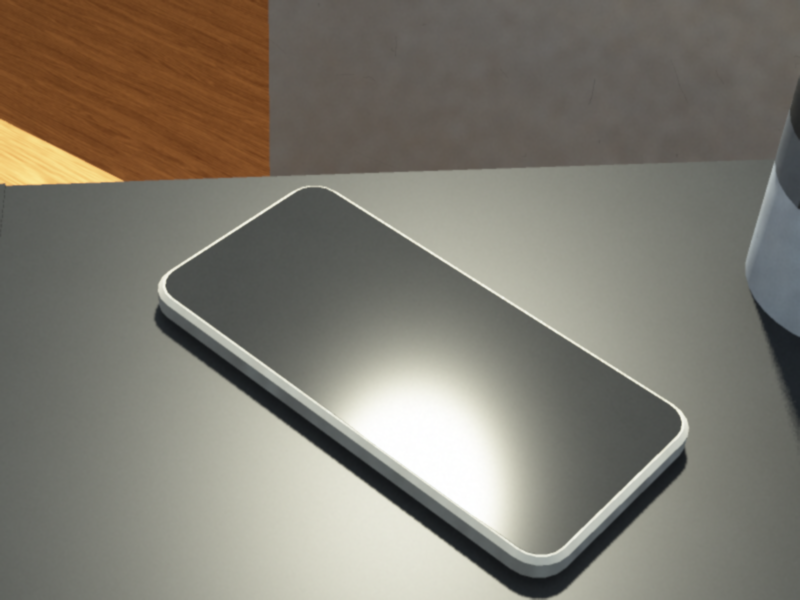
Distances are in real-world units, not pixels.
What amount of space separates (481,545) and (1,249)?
0.172m

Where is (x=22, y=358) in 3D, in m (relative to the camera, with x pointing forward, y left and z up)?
(0.411, 0.103, -0.016)

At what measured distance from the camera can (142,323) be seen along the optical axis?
423 millimetres

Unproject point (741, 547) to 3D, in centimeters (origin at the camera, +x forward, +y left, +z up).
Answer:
(37.8, -8.6, -6.2)

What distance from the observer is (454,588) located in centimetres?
36.5

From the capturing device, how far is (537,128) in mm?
1220

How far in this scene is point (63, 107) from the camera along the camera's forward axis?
7.384 feet

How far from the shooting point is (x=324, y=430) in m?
0.396

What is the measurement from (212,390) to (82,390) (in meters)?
0.035

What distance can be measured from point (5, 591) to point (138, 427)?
5.8 centimetres

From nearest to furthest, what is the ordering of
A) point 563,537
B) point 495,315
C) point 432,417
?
point 563,537, point 432,417, point 495,315

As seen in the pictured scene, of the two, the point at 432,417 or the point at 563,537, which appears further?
the point at 432,417

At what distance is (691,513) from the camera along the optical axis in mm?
385

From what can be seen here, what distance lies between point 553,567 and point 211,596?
0.083 metres

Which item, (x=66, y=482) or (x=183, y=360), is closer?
(x=66, y=482)

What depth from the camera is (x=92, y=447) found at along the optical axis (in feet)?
1.280

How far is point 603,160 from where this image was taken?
1.201 meters

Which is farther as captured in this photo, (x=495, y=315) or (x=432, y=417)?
(x=495, y=315)

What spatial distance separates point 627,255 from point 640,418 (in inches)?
2.91

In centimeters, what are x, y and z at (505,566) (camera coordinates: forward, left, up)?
(37.0, -2.6, -6.6)

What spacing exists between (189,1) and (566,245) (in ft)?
6.916

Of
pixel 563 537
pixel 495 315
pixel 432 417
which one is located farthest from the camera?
pixel 495 315

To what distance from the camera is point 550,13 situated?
1.146 m
